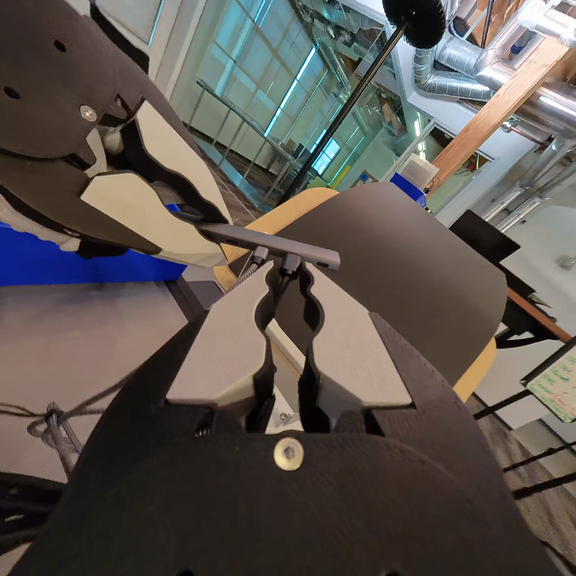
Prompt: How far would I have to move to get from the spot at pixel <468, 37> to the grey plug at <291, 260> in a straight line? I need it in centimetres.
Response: about 434.4 cm

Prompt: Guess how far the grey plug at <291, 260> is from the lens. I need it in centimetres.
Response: about 15.1 cm

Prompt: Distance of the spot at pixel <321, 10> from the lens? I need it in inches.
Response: about 144.2 in

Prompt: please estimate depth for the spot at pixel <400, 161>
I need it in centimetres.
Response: about 353.2 cm

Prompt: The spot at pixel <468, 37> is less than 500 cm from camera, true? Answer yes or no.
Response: yes

